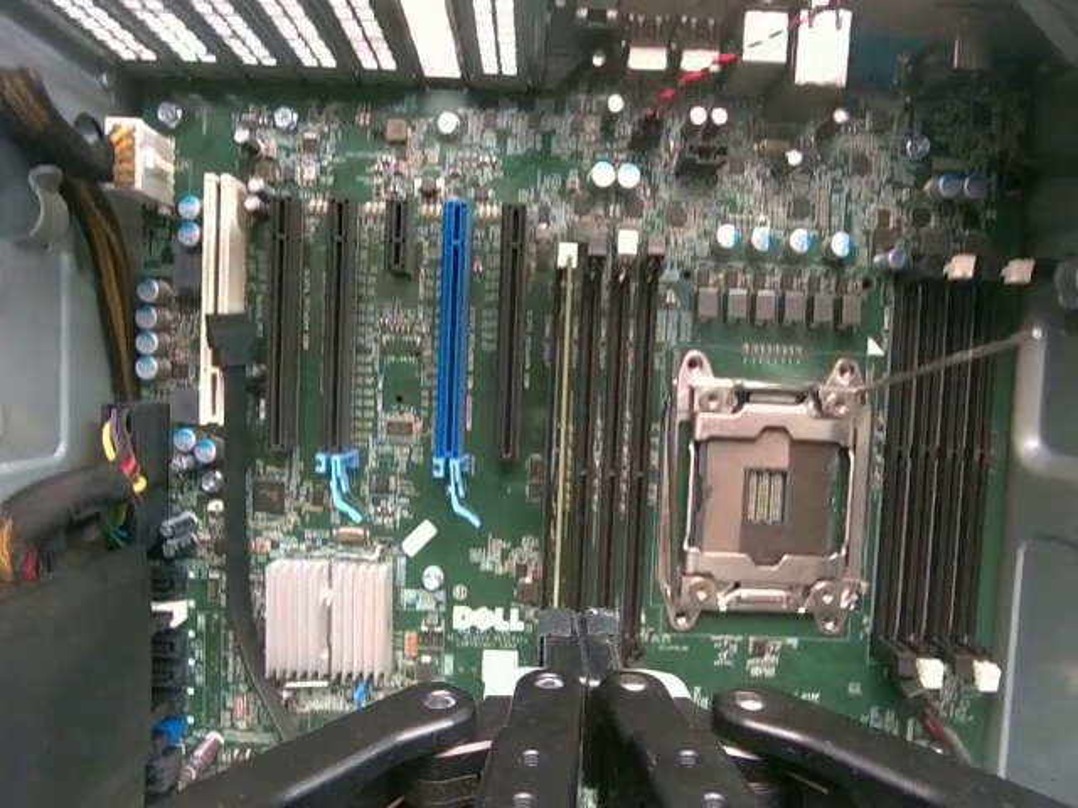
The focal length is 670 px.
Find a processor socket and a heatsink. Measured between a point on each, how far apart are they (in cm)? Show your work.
Processor socket: at (768, 483), depth ≈ 24.3 cm
Heatsink: at (327, 605), depth ≈ 23.8 cm
Gap in the image plane ≈ 16.6 cm
Depth gap = 24.3 - 23.8 = 0.5 cm
Straight-line distance = √(gap in the image plane² + depth gap²) = √(16.6² + 0.5²) = 16.6 cm
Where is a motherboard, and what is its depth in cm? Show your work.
Position in the image: (578, 332)
Opposite edges: (177, 424), (1006, 421)
Size in pixels = √((1006 - 177)² + (424 - 421)²) = 829 px
True size ≈ 30.5 cm
Depth = focal length × true size / size in pixels = 670 × 30.5 / 829 = 24.7 cm
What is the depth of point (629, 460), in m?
0.243
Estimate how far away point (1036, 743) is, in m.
0.233
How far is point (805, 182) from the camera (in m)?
0.241
